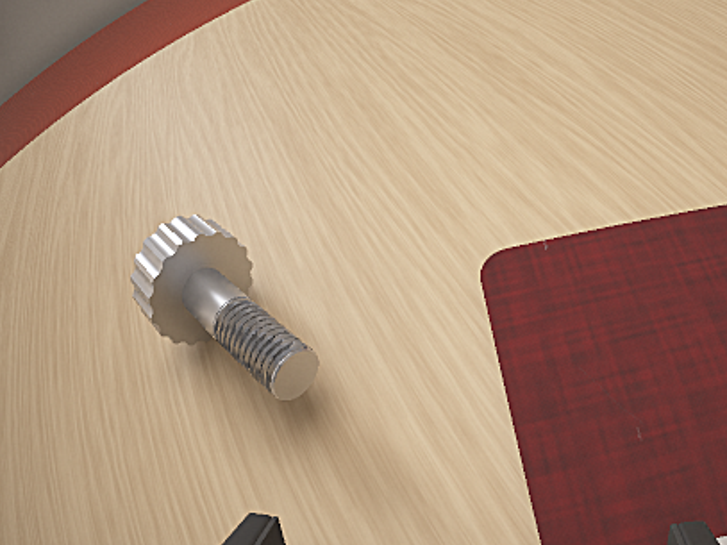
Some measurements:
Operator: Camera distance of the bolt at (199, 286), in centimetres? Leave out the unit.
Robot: 15.4
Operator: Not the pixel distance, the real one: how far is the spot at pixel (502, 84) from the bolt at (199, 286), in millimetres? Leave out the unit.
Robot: 147
